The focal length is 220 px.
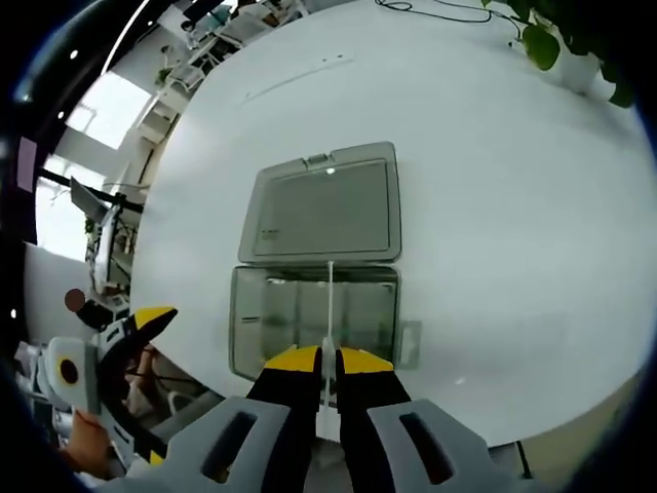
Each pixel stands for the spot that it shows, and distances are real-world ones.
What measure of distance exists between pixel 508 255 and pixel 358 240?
0.465 ft

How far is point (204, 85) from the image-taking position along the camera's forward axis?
0.626 meters

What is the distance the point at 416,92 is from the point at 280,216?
0.788 ft

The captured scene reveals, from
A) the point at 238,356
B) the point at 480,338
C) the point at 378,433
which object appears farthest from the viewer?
the point at 238,356

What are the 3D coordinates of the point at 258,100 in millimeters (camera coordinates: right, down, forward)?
(-149, -315, 357)

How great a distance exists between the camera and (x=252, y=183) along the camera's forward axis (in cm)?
29.3

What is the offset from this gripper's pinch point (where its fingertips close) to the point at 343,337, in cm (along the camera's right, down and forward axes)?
(0.9, 2.0, 6.9)

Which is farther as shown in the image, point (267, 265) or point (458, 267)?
point (267, 265)

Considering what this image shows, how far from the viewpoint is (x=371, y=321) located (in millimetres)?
187

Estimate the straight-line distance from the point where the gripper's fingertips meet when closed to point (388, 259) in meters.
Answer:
0.074

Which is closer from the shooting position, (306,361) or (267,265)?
(306,361)

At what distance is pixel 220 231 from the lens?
0.301 metres

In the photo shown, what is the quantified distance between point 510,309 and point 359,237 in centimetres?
15.5

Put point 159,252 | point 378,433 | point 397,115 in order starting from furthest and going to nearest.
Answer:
point 159,252 → point 397,115 → point 378,433

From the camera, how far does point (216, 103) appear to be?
0.468 m

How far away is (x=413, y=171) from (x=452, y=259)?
97mm

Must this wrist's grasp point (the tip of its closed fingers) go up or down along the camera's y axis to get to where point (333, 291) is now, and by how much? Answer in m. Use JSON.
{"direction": "up", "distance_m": 0.023}

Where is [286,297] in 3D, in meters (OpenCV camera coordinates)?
(-0.046, 0.050, 0.228)

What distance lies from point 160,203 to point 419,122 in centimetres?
62.6

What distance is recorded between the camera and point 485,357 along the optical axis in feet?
0.450

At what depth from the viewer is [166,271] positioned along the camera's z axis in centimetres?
36.5

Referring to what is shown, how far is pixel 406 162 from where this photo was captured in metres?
0.205

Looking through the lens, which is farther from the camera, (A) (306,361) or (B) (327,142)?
(B) (327,142)

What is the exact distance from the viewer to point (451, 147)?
18.6cm

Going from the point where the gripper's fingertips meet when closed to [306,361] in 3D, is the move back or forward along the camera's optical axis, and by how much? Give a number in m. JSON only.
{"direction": "back", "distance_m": 0.031}

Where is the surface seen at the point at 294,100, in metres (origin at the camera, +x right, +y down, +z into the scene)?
(-0.060, -0.259, 0.305)

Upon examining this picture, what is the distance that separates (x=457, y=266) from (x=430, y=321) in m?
0.054
